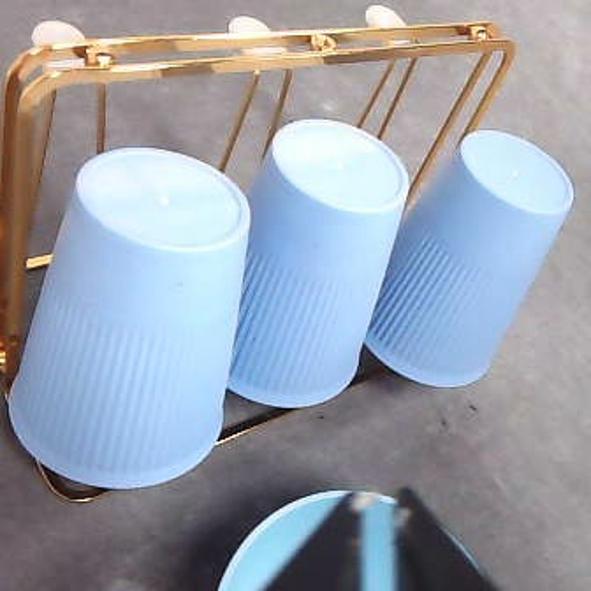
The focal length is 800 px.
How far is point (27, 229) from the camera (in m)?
0.299
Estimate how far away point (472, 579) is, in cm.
9.3
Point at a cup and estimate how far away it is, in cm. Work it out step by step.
Position in the image: (116, 393)
Opposite edges: (92, 485), (192, 159)
Size in pixels = √((192 - 92)² + (485 - 159)²) = 341 px
Physical size ≈ 12.8 cm
Distance = focal length × physical size / size in pixels = 800 × 12.8 / 341 = 30.0 cm
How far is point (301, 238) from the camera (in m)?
0.310
